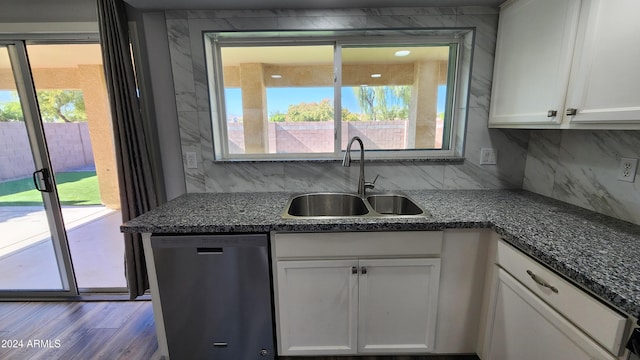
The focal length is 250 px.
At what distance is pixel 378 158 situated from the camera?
1.90 m

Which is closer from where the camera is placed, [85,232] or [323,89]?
[323,89]

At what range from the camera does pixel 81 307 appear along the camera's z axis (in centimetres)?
202

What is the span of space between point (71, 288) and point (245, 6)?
2621 mm

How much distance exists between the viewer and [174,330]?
141 centimetres

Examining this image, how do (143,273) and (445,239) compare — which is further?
(143,273)

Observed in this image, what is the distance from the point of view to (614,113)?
998mm

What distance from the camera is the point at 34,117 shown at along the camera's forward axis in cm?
184

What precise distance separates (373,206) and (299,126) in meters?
0.82

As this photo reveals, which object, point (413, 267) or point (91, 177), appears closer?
point (413, 267)

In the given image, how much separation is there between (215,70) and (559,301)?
2259 millimetres

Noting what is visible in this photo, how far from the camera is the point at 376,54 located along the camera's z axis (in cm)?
185

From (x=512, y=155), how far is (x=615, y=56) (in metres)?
0.92

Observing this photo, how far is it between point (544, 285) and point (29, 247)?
3.56m

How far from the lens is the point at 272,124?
6.39ft

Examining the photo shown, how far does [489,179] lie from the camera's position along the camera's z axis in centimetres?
188

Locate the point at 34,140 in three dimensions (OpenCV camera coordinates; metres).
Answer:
(-2.10, -0.29, 1.85)

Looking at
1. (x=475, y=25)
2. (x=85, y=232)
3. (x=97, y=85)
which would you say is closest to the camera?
(x=475, y=25)

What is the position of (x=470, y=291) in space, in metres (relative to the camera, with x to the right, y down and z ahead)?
(0.83, 0.61, 1.38)

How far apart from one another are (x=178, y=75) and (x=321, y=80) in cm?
100

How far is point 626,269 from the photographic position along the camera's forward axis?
827mm

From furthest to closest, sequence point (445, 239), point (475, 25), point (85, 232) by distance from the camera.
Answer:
point (85, 232), point (475, 25), point (445, 239)

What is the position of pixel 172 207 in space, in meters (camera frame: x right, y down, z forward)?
(-0.92, 0.17, 1.57)
